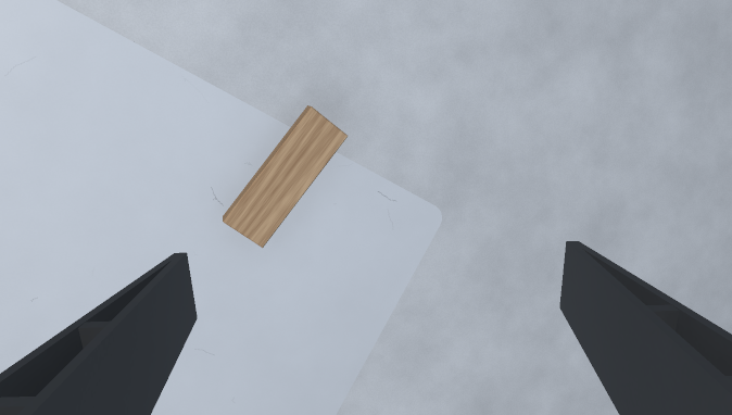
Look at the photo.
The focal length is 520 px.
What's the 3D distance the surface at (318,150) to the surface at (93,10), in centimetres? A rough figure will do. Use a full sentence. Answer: Measured point to point, the surface at (318,150) and the surface at (93,10) are 13 cm apart.
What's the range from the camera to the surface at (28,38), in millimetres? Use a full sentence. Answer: The range from the camera to the surface at (28,38) is 257 mm.
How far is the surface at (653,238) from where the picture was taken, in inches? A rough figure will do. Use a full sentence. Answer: The camera sees the surface at (653,238) at a depth of 16 in.
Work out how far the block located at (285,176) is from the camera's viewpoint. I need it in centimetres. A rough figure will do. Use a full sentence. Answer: Measured from the camera, the block located at (285,176) is 29 cm away.
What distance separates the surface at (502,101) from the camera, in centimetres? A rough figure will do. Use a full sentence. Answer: The depth of the surface at (502,101) is 34 cm.
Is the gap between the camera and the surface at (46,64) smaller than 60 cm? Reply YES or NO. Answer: YES
